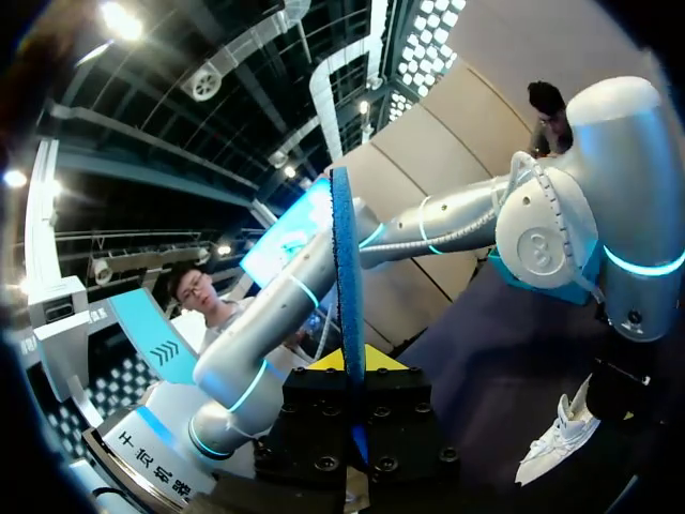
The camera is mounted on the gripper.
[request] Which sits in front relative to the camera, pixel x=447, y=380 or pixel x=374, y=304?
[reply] pixel x=447, y=380
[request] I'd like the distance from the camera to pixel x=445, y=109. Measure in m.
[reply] 1.98
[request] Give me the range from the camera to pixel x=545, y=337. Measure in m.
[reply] 0.40
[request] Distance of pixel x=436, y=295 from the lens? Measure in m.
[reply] 2.06
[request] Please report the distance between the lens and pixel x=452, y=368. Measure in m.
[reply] 0.62
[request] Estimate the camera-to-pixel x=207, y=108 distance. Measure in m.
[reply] 2.86
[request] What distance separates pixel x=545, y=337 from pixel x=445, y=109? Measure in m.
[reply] 2.54
